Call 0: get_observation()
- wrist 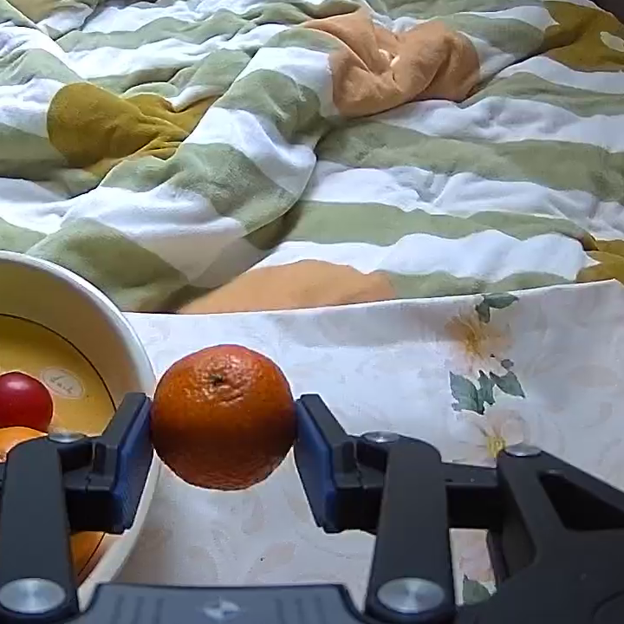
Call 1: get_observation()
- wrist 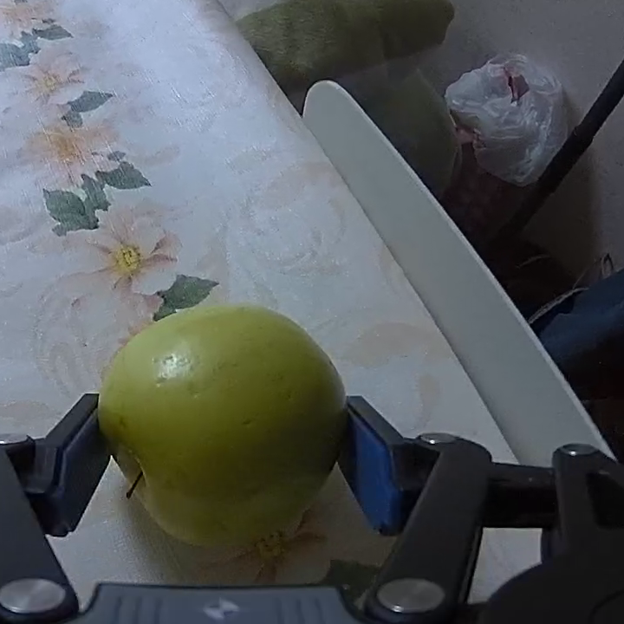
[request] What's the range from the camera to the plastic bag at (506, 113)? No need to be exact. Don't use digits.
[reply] six hundred forty-one millimetres
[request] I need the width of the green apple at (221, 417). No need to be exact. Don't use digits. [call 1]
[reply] forty-three millimetres
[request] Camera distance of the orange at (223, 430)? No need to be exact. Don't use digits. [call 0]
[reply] one hundred twenty-two millimetres
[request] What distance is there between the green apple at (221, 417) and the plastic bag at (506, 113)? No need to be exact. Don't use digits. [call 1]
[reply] six hundred forty-one millimetres
